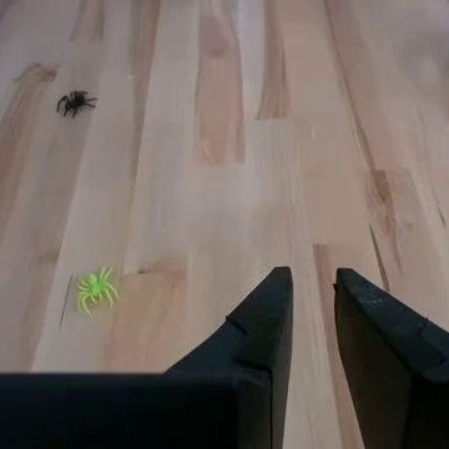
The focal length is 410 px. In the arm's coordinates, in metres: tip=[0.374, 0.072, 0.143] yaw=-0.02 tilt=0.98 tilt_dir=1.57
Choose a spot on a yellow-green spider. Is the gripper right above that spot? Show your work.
Yellow-green spider: at (95, 288)
Going straight down, the gripper lands at: (307, 406)
Gap right in the image ≈ -0.137 m
Gap up in the image ≈ 0.071 m
Image right, in the arm's axes = (cos(yaw), sin(yaw)) = (cos(-0.02), sin(-0.02)) = (1.000, -0.020)
Image up, in the arm's axes = (-sin(yaw), cos(yaw)) = (0.020, 1.000)
Move = gap right × image right + gap up × image up = -0.137 × (1.000, -0.020) + 0.071 × (0.020, 1.000) = (-0.136, 0.074) m
Target = tip + move = (0.374, 0.072) + (-0.136, 0.074) = (0.238, 0.146) m
Distance to move = √((-0.136)² + 0.074²) = 0.155 m
Lined up (within 0.02 m)? 0.155 ≥ 0.02, so no
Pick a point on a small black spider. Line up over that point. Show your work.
Small black spider: at (74, 101)
Going straight down, the gripper lands at: (307, 406)
Gap right in the image ≈ -0.202 m
Gap up in the image ≈ 0.253 m
Image right, in the arm's axes = (cos(yaw), sin(yaw)) = (cos(-0.02), sin(-0.02)) = (1.000, -0.020)
Image up, in the arm's axes = (-sin(yaw), cos(yaw)) = (0.020, 1.000)
Move = gap right × image right + gap up × image up = -0.202 × (1.000, -0.020) + 0.253 × (0.020, 1.000) = (-0.197, 0.257) m
Target = tip + move = (0.374, 0.072) + (-0.197, 0.257) = (0.177, 0.329) m
Distance to move = √((-0.197)² + 0.257²) = 0.324 m
Lined up before the move (within 0.02 m)? 0.324 ≥ 0.02, so no
